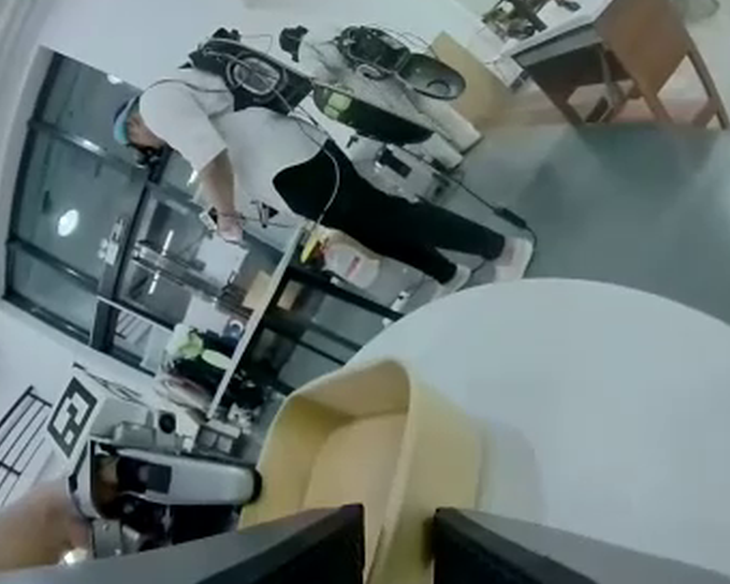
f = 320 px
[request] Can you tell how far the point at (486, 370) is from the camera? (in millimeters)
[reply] 154 mm from the camera.
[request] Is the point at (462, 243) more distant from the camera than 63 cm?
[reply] Yes.
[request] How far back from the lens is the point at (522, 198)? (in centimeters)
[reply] The camera is 143 cm from the point at (522, 198).
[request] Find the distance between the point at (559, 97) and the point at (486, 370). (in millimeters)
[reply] Straight line: 1703 mm.
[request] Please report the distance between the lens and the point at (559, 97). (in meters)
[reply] Roughly 1.29 m from the viewpoint.
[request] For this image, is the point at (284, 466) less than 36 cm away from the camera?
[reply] Yes.
